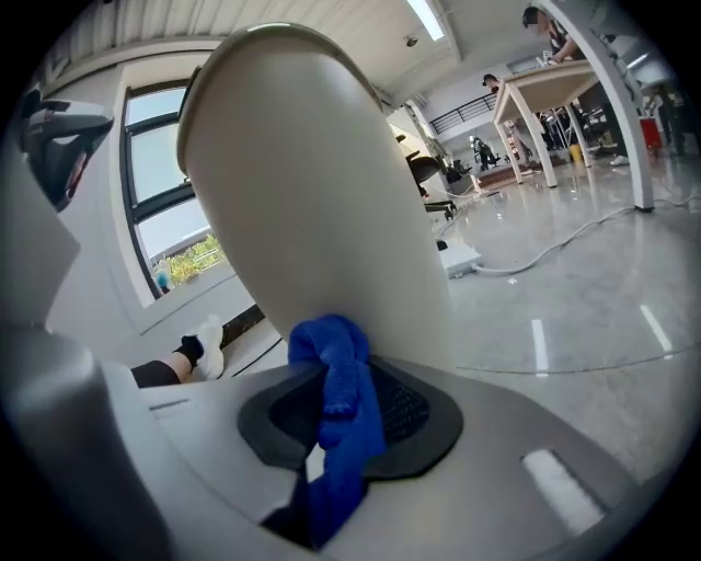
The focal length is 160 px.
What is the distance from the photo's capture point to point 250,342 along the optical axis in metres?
0.585

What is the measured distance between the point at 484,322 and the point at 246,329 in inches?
37.65

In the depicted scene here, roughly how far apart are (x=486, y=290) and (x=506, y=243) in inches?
9.66

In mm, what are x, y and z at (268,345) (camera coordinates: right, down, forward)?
(-281, 225, 484)

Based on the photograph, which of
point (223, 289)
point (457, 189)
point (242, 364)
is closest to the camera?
point (242, 364)

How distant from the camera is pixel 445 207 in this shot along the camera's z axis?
96.7 cm

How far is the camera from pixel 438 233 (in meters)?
0.811

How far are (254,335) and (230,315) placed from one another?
0.210 m

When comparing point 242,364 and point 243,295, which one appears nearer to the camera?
point 242,364

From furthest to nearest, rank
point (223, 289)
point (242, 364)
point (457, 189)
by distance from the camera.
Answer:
point (457, 189)
point (223, 289)
point (242, 364)

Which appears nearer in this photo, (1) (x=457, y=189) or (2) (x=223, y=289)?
(2) (x=223, y=289)

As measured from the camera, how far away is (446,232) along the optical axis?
2.482ft

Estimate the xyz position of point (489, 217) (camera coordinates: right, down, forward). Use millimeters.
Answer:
(666, -296, 667)

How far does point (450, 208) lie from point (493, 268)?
1.205 m

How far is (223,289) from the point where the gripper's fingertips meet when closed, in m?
0.887

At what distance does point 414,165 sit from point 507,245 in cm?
83.5

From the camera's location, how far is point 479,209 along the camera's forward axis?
2.951 ft

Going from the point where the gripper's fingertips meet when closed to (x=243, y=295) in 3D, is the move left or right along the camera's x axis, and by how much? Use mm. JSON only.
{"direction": "left", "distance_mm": 574}

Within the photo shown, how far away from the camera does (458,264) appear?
345mm

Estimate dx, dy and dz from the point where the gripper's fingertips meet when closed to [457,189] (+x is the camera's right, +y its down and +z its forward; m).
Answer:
(2.206, -1.944, 2.886)

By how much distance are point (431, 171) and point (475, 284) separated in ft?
3.255

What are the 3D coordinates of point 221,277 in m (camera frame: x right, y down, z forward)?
(-0.672, 0.004, 0.706)

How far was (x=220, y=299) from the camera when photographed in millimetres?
689

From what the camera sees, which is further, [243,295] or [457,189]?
[457,189]

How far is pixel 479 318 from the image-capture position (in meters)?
0.224

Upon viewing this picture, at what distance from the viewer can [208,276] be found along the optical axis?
26.11 inches

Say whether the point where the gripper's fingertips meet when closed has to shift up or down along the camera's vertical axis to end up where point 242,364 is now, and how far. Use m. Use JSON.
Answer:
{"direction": "down", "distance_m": 0.225}
